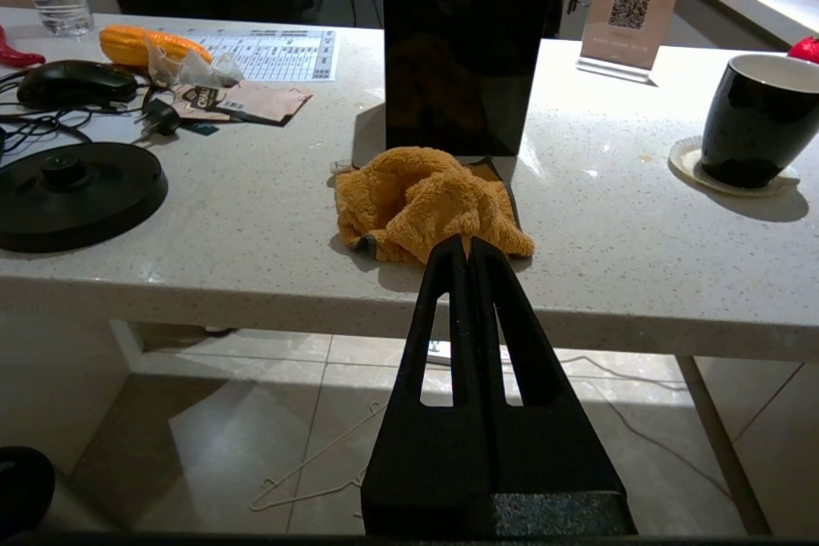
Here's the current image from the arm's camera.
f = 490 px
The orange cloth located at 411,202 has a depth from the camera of 31.9 centimetres.
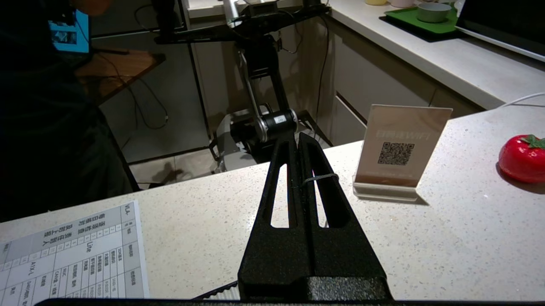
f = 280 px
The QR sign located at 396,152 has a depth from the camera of 40.9 centimetres.
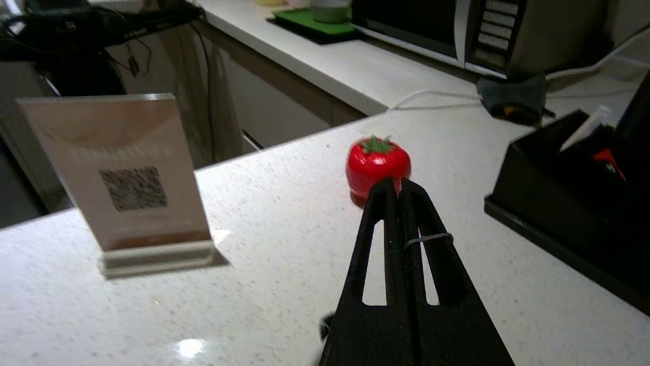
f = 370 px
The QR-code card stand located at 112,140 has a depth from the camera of 28.7 centimetres.
